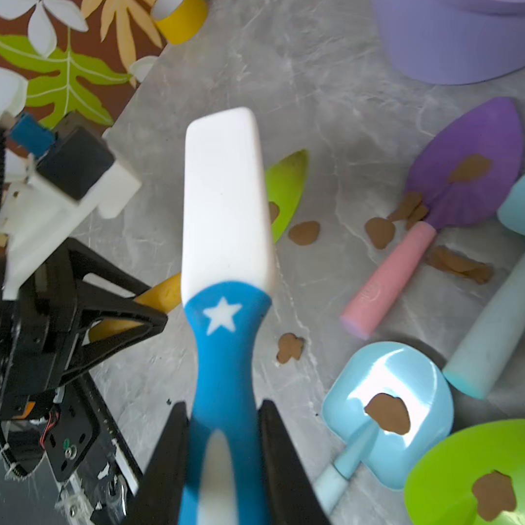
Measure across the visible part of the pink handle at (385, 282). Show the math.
True size ≈ 10.4 cm
Opposite edges: (351, 333), (426, 222)
Apparent size = √((426 - 351)² + (333 - 222)²) = 134 px
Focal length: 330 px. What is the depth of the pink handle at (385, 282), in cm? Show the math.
Depth = focal length × true size / apparent size = 330 × 10.4 / 134 = 25.6 cm
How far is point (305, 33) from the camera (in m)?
0.433
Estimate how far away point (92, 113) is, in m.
0.623
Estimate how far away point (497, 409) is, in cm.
21.7
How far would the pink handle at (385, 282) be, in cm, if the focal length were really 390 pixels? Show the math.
Depth = focal length × true size / apparent size = 390 × 10.4 / 134 = 30.3 cm
